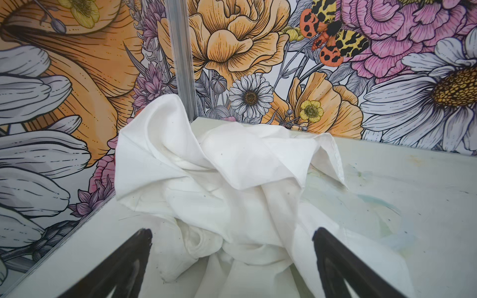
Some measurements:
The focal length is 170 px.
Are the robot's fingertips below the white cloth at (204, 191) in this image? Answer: Yes.
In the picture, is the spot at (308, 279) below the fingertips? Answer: Yes.
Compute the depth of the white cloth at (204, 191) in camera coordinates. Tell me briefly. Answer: 174 millimeters from the camera.
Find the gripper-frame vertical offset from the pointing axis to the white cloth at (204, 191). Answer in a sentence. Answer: The gripper should go 32 millimeters down.
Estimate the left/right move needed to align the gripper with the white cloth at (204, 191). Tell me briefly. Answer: Probably 28 millimeters left.
